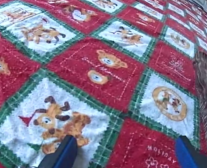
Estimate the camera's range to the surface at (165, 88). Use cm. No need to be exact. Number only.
20
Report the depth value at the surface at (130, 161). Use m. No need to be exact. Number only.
0.12
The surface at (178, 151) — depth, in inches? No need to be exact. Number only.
4
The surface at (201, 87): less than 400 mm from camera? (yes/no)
Yes
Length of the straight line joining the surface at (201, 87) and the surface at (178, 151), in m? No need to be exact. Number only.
0.16
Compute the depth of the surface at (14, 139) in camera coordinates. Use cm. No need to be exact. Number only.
10
